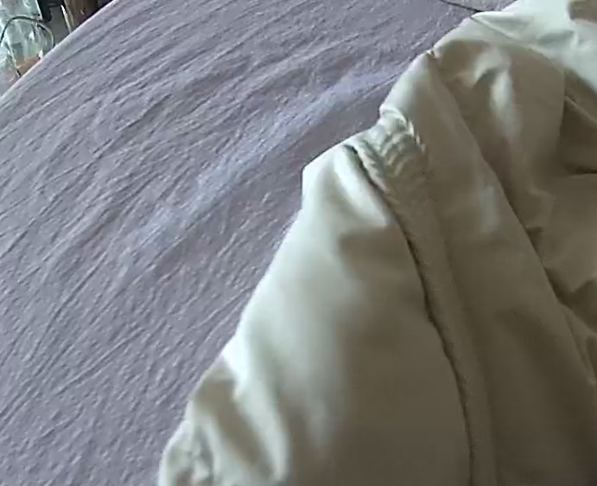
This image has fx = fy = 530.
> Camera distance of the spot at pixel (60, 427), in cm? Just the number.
16.8
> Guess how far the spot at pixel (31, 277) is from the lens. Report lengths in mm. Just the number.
201
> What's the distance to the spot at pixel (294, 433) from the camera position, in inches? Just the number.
3.2
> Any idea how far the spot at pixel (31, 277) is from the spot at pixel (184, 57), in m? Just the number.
0.135
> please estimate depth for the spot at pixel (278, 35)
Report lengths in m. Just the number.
0.273
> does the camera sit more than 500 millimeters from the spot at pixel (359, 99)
No.
